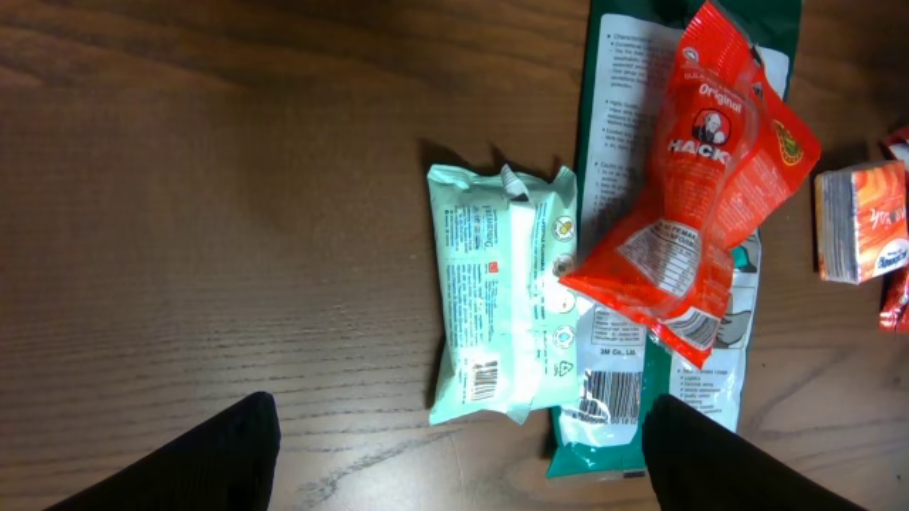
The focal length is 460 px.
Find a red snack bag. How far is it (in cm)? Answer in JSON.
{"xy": [733, 149], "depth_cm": 21.2}
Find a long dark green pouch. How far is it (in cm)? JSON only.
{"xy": [629, 369], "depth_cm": 26.4}
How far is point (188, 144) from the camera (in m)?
0.20
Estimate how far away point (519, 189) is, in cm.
22.6
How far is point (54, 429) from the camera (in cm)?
20.1
